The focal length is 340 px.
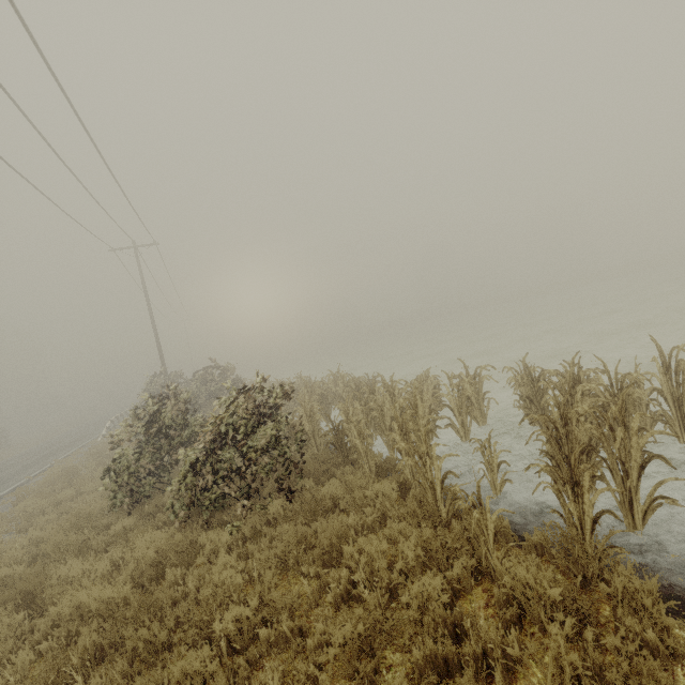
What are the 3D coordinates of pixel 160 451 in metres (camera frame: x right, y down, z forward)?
(-5.20, 3.10, 9.77)

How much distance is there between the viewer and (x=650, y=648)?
284cm

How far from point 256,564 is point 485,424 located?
6.51m

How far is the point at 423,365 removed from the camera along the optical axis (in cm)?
2173

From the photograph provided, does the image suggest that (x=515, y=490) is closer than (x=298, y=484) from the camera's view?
Yes

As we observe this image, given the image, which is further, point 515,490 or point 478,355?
point 478,355

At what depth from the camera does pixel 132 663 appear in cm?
407

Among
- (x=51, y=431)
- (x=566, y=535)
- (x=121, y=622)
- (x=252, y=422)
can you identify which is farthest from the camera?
(x=51, y=431)

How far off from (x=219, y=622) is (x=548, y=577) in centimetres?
385

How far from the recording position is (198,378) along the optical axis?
62.1 ft

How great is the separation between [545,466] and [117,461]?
30.9ft

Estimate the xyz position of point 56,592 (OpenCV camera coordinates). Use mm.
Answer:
(-4627, 4039, 5535)

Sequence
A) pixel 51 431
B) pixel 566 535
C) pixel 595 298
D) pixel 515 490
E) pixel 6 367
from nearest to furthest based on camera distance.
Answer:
pixel 566 535
pixel 515 490
pixel 595 298
pixel 51 431
pixel 6 367

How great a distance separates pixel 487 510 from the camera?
3926 mm

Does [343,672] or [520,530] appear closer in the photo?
[343,672]

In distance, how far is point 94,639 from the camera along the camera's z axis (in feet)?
13.9

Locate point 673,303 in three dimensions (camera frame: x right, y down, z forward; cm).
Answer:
(1971, -232, 2038)

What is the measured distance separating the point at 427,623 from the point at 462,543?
1047 mm

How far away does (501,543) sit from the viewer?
14.5 feet

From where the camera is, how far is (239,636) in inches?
156
